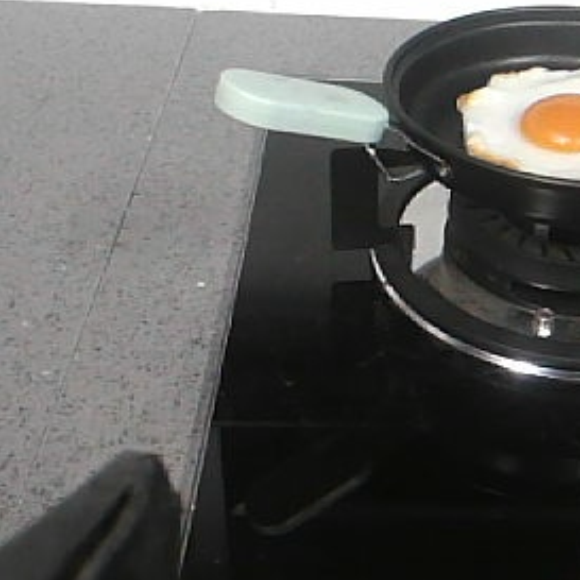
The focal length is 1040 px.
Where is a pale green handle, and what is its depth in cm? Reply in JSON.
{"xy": [262, 98], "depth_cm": 35.4}
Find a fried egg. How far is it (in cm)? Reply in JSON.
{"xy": [568, 124], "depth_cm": 42.8}
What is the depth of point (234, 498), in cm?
36.5
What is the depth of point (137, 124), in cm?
57.6
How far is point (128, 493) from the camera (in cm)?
10.4
